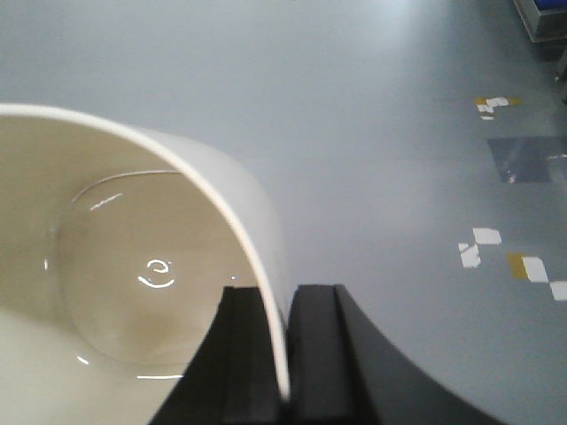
The smooth cream-white plastic tub at (133, 266) has a depth from the camera of 18.3 centimetres.
The camera depth at the point at (276, 412) is 7.5 centimetres.
In terms of distance to the camera, between the point at (468, 306) and the point at (144, 372) the larger belongs to the point at (468, 306).
In this image, the depth of the point at (20, 364) is roughly 16.0 centimetres.
Relative to the camera, the point at (448, 112) is deeper than the point at (195, 233) by 111.1 centimetres.
